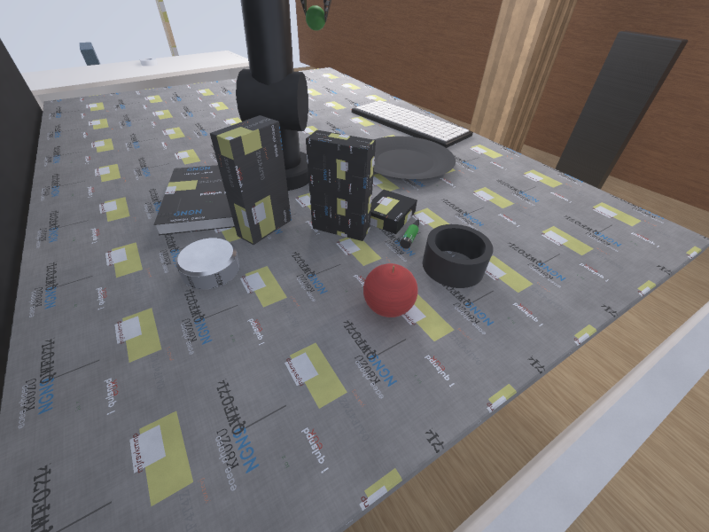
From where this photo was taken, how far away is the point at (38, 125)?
0.977 metres
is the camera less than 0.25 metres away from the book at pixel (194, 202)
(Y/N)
N
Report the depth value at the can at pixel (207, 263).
0.475 metres
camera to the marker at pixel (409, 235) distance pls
0.564 metres
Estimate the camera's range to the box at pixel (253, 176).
0.501 metres
